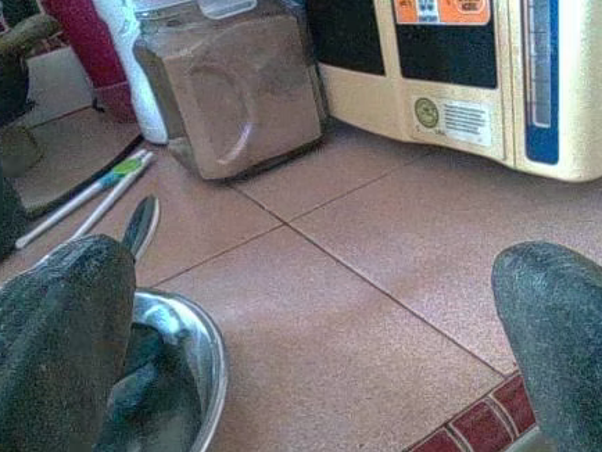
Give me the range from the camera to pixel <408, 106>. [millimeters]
348 mm
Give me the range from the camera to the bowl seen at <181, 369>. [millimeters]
233 mm
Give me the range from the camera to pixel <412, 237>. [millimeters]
307 mm
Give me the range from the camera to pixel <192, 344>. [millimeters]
234 mm
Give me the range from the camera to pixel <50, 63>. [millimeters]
715 mm
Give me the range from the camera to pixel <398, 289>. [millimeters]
274 mm
